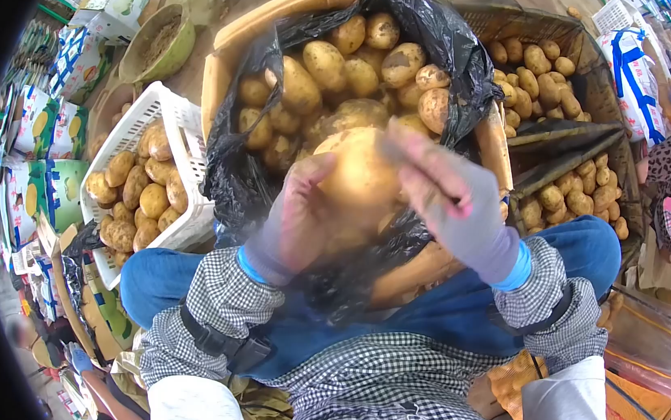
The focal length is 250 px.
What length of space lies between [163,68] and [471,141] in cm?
101.0

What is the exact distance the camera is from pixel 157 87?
0.43 m

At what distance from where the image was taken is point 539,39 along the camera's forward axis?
501mm

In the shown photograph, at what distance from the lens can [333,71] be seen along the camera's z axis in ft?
1.17

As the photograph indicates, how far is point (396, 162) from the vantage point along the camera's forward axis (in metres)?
0.19

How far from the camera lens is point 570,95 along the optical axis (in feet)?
1.43

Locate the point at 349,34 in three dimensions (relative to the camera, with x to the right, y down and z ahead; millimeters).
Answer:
(16, -295, 345)

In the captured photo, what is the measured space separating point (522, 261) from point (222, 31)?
1.874ft

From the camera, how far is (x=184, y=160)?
0.44m

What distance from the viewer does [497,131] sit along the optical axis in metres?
0.28

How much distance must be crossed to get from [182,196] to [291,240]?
45.6 centimetres

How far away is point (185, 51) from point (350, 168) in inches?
38.25

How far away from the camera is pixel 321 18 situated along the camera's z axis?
34.9 cm

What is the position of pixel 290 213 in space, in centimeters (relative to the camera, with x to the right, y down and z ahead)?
(-3.8, 0.3, 20.6)

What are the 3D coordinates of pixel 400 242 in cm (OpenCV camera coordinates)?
(7.9, 4.1, 30.0)

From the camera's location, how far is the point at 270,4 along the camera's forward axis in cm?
31.7

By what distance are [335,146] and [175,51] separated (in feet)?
2.95

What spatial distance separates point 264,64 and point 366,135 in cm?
27.1
